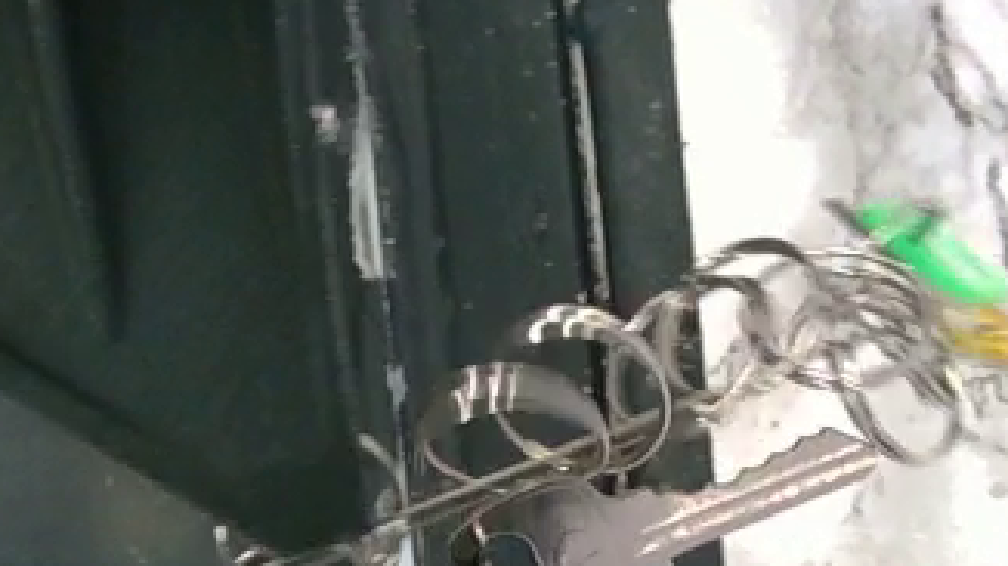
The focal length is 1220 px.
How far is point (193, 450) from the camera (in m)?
0.127
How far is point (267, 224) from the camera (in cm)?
12.4
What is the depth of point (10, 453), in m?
0.425
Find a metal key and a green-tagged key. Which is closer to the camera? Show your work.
Metal key: pixel (601, 545), depth ≈ 16.1 cm
Green-tagged key: pixel (916, 236), depth ≈ 29.4 cm
Compare the depths: 16.1 < 29.4
Closer: metal key
